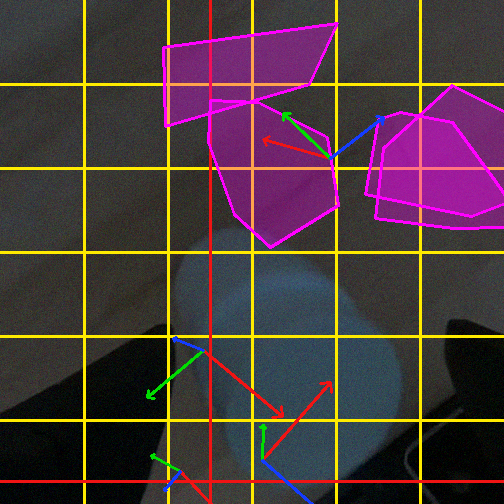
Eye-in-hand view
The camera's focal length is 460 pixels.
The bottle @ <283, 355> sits 30 mm from the gripper's fingertips.
